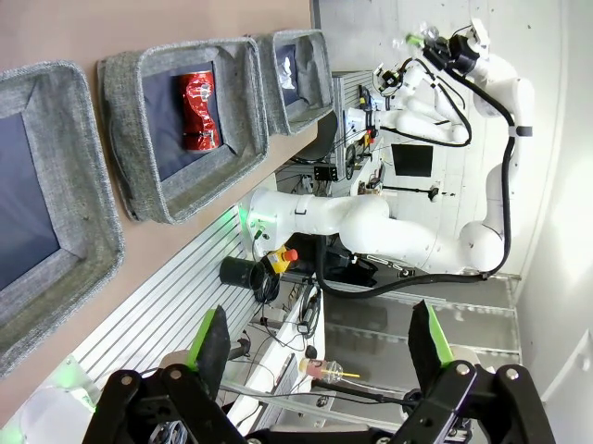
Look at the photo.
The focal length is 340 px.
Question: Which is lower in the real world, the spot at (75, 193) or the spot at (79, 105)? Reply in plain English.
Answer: Of the spot at (75, 193) and the spot at (79, 105), the spot at (75, 193) is lower.

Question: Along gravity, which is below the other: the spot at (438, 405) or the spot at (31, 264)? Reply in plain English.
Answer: Of the spot at (438, 405) and the spot at (31, 264), the spot at (31, 264) is lower.

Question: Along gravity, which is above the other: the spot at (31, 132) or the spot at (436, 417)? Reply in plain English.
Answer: The one that's higher is the spot at (436, 417).

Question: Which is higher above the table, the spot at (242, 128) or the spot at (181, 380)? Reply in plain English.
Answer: Of the spot at (242, 128) and the spot at (181, 380), the spot at (181, 380) is higher.

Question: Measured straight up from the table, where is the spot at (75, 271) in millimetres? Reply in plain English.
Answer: Measured up from the table, the spot at (75, 271) is at 17 millimetres.

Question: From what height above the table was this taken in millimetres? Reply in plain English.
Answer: The lens's height over the table is 361 millimetres.

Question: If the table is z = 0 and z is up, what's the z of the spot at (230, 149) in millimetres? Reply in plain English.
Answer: The spot at (230, 149) is 17 millimetres above the table.

